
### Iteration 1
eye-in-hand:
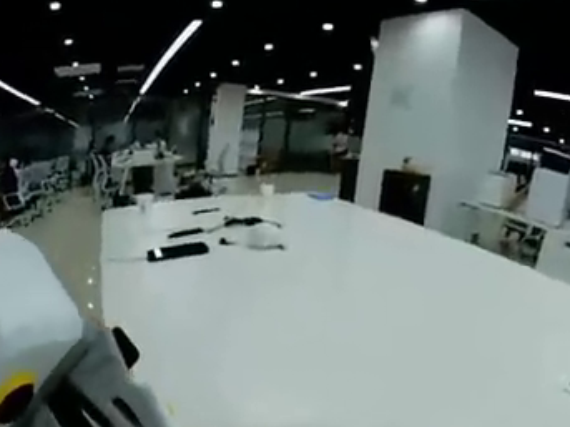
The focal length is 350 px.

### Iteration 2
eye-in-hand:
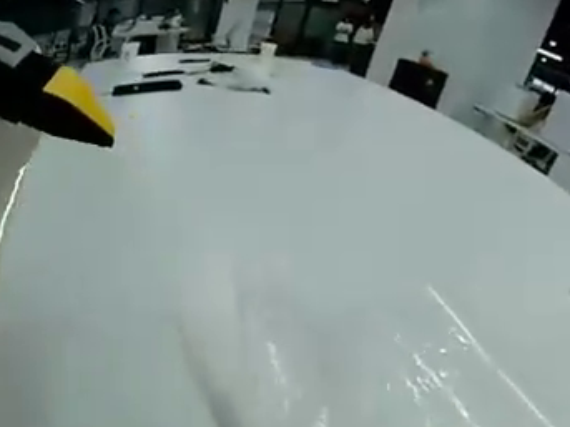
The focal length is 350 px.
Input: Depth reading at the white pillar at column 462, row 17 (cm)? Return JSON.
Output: {"result_cm": 210}
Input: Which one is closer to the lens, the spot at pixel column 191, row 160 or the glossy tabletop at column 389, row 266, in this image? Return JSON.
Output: {"result": "glossy tabletop at column 389, row 266"}
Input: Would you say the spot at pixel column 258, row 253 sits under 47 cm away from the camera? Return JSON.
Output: {"result": true}
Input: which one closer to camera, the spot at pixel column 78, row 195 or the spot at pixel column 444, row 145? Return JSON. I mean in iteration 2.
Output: {"result": "spot at pixel column 78, row 195"}
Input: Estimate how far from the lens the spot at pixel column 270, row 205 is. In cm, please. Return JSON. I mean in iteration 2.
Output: {"result_cm": 36}
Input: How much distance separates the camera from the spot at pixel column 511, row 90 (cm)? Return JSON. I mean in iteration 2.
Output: {"result_cm": 204}
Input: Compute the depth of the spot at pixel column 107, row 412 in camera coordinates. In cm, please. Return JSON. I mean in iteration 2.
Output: {"result_cm": 15}
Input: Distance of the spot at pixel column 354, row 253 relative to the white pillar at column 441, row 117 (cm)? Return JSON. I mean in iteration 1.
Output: {"result_cm": 205}
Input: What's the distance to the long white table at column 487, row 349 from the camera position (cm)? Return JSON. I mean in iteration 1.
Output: {"result_cm": 49}
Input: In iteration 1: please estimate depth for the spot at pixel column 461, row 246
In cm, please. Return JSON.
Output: {"result_cm": 114}
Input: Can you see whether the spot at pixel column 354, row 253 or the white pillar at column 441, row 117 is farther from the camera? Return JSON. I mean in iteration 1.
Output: {"result": "white pillar at column 441, row 117"}
